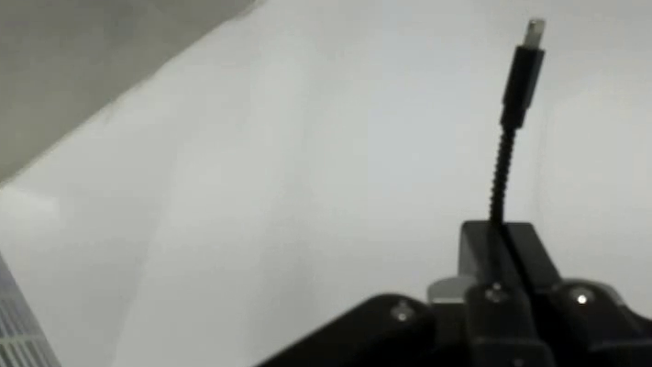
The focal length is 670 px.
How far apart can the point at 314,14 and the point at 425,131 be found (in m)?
0.066

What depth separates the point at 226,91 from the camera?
277mm

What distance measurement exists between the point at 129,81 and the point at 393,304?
202mm

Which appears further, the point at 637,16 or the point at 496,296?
the point at 637,16

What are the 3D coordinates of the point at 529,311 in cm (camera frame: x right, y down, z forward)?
(3.7, 2.3, 12.0)

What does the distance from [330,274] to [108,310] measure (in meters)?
0.088

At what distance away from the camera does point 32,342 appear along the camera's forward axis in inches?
10.52

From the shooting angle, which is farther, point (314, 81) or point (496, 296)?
point (314, 81)

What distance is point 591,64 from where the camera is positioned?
255 mm

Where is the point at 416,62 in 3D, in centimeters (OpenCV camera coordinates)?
(3.6, -4.8, 26.6)

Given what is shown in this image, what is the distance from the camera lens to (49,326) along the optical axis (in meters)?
0.275

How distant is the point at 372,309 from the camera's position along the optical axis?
11.9cm

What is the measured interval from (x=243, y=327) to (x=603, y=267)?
0.139 metres

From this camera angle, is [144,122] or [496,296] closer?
[496,296]

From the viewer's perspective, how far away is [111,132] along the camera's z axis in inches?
11.10

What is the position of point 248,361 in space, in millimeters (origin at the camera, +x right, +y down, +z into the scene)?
(-29, 68, 261)

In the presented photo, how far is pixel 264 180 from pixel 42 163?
3.64 inches

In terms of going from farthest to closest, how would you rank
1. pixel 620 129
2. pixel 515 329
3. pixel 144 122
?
pixel 144 122 → pixel 620 129 → pixel 515 329

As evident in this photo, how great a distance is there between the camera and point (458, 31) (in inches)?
10.43

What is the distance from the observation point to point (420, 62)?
0.871 feet

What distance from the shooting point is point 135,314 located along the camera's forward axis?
0.269 meters

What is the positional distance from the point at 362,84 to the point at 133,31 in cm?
9.6

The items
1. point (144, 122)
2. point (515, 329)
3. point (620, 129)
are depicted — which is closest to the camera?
point (515, 329)
